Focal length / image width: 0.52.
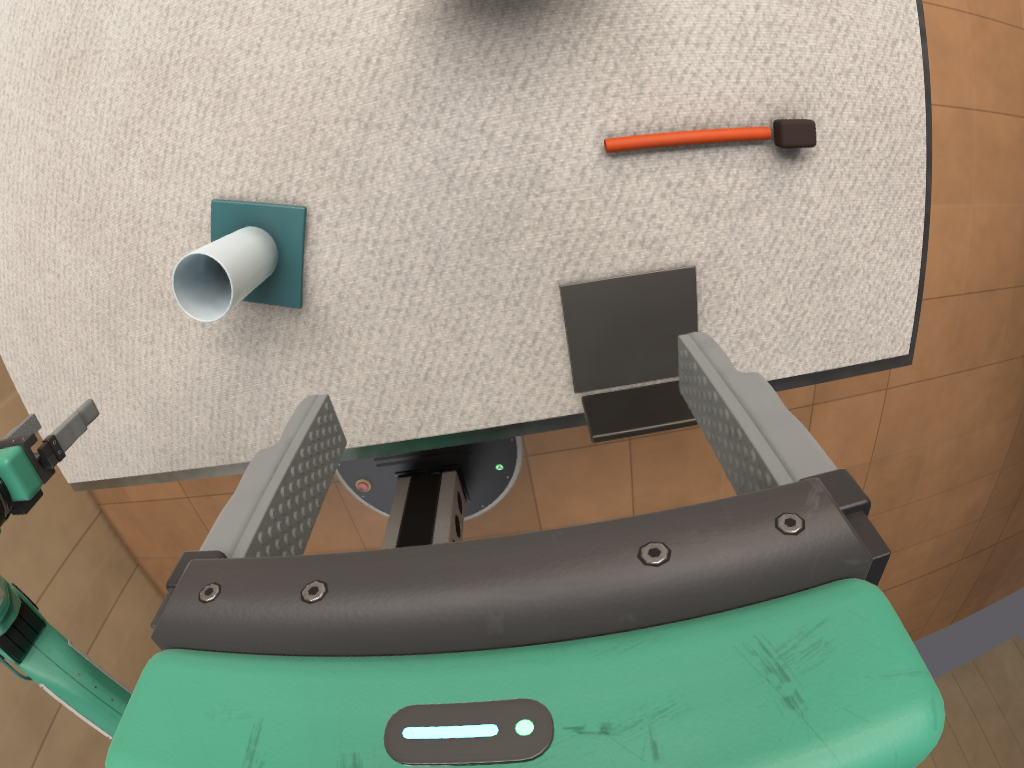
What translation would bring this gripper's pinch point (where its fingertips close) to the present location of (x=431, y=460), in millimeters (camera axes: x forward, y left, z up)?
(1328, 227, -216)

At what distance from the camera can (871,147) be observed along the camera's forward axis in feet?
1.74

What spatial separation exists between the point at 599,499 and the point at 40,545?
236.9 cm

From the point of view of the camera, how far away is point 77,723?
1410 mm

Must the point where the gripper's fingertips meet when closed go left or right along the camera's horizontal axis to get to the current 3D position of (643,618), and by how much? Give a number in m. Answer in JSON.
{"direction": "right", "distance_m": 0.019}

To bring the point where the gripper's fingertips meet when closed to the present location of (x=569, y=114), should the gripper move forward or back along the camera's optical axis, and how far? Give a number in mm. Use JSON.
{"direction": "forward", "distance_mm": 362}

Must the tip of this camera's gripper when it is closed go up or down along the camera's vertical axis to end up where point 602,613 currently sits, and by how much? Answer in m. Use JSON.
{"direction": "down", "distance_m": 0.027}

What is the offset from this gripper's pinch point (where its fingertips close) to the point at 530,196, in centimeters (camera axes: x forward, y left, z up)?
(40.7, -2.3, 21.3)

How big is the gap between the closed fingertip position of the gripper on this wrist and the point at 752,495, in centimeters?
10.0

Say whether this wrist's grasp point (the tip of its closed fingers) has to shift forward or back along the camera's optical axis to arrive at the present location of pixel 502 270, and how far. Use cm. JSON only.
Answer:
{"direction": "forward", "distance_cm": 44.9}

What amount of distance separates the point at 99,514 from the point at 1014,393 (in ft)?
14.63

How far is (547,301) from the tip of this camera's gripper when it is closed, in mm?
481

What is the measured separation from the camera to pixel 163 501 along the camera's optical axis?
1936 millimetres

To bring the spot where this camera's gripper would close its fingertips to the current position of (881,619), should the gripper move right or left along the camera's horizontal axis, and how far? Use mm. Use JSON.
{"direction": "right", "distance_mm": 47}

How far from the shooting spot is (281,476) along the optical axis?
0.13m

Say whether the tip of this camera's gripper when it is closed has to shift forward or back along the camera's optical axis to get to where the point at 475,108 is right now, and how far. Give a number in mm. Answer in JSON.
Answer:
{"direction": "forward", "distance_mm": 358}

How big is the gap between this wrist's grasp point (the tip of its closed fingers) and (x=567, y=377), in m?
0.52

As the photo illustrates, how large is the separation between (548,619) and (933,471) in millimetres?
2780

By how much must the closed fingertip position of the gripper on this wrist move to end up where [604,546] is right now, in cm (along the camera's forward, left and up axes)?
(-9.3, -1.6, -2.1)

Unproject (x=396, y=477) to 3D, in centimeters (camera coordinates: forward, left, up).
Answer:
(151.2, 33.7, -27.3)
